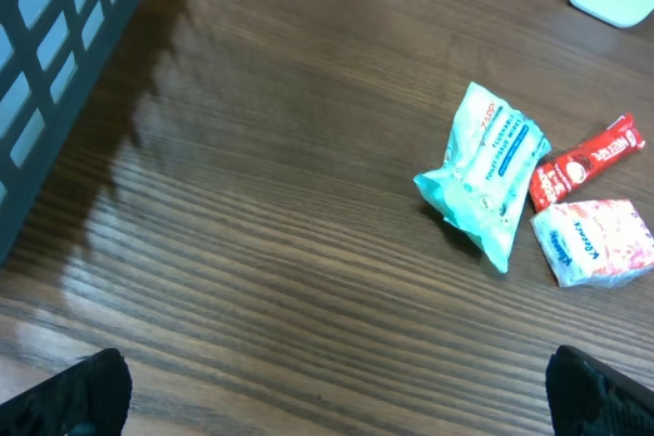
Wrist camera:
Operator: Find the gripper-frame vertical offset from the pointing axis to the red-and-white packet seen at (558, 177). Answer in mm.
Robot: down 30 millimeters
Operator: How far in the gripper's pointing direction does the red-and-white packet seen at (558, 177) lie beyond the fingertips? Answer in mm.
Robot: 223 millimeters
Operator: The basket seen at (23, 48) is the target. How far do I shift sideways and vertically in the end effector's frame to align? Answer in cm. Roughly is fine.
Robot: left 12 centimeters; up 7 centimeters
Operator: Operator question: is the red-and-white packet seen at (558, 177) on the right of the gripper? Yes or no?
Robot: yes
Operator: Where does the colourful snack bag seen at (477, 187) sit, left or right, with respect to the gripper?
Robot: right
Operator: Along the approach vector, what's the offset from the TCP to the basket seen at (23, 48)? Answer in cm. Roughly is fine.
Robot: 9 centimeters
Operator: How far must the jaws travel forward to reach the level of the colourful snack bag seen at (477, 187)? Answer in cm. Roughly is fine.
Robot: 17 centimeters
